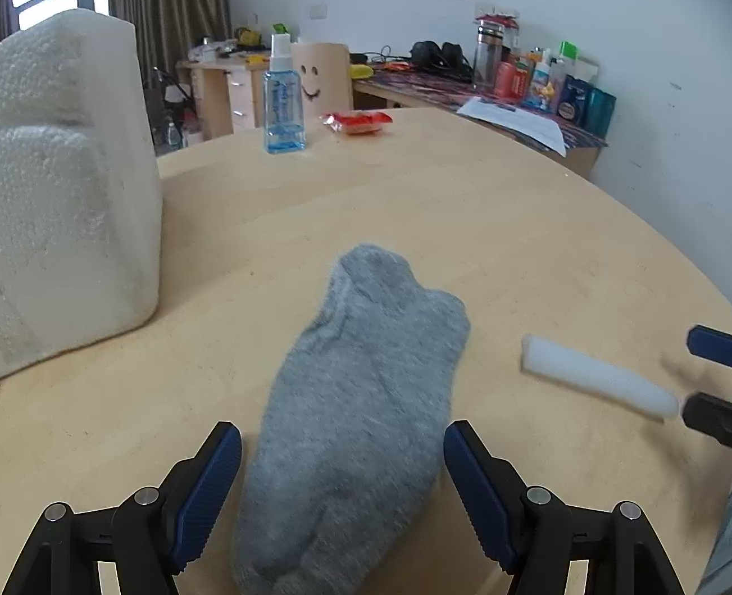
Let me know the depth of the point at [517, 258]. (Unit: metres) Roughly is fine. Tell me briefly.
Looks like 0.22 meters.
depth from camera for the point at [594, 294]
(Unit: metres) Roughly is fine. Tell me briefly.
Estimated at 0.21 meters.
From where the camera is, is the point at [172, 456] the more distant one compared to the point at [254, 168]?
no
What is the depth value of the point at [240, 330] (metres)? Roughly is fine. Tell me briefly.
Looks like 0.16 meters.
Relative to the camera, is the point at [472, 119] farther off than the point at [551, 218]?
yes
